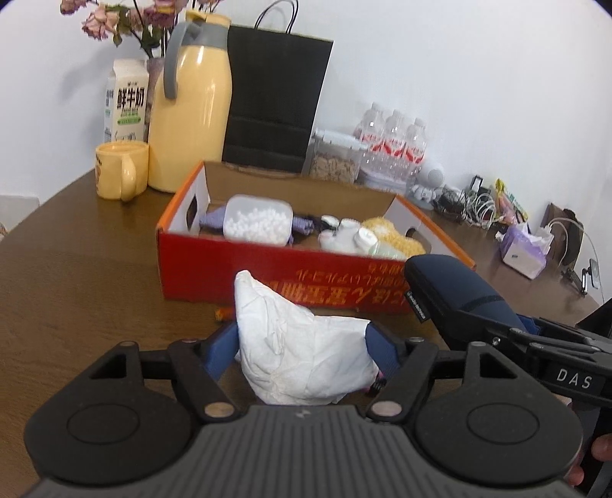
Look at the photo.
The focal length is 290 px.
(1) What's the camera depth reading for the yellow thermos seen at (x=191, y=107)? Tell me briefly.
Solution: I'd estimate 14.8 inches.
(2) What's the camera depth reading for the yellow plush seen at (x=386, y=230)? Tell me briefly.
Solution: I'd estimate 13.5 inches.
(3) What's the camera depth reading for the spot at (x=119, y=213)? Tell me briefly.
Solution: I'd estimate 13.6 inches.
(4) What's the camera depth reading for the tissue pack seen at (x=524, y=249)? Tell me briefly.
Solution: I'd estimate 19.6 inches.
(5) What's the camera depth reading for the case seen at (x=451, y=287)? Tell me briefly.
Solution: I'd estimate 7.3 inches.
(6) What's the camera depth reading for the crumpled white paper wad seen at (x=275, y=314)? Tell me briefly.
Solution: I'd estimate 5.7 inches.
